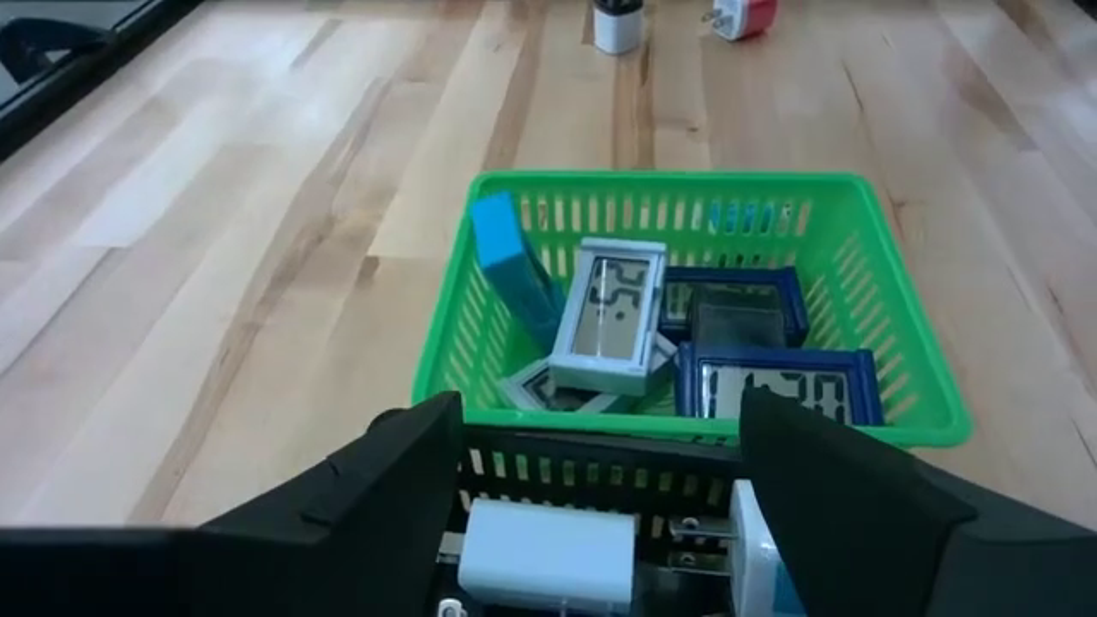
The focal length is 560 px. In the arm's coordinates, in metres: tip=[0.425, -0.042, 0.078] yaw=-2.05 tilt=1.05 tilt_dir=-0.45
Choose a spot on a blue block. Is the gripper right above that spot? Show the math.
Blue block: pixel (532, 293)
Spot straight below the gripper: (601, 514)
Gap right in the image ≈ -0.020 m
Gap up in the image ≈ 0.078 m
Image right, in the arm's axes = (cos(yaw), sin(yaw)) = (cos(-2.05), sin(-2.05)) = (-0.461, -0.887)
Image up, in the arm's axes = (-sin(yaw), cos(yaw)) = (0.887, -0.461)
Move = gap right * image right + gap up * image up = -0.020 * (-0.461, -0.887) + 0.078 * (0.887, -0.461) = (0.078, -0.018) m
Goal = tip + move = (0.425, -0.042) + (0.078, -0.018) = (0.503, -0.060) m
Distance to move = sqrt(0.078^2 + (-0.018)^2) = 0.080 m
Lined up (within 0.02 m)? 0.080 >= 0.02, so no
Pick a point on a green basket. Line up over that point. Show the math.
Green basket: pixel (732, 220)
Spot straight below the gripper: (601, 514)
Gap right in the image ≈ 0.060 m
Gap up in the image ≈ 0.119 m
Image right, in the arm's axes = (cos(yaw), sin(yaw)) = (cos(-2.05), sin(-2.05)) = (-0.461, -0.887)
Image up, in the arm's axes = (-sin(yaw), cos(yaw)) = (0.887, -0.461)
Move = gap right * image right + gap up * image up = 0.060 * (-0.461, -0.887) + 0.119 * (0.887, -0.461) = (0.078, -0.108) m
Goal = tip + move = (0.425, -0.042) + (0.078, -0.108) = (0.503, -0.150) m
Distance to move = sqrt(0.078^2 + (-0.108)^2) = 0.133 m
Lined up before the move (within 0.02 m)? 0.133 >= 0.02, so no
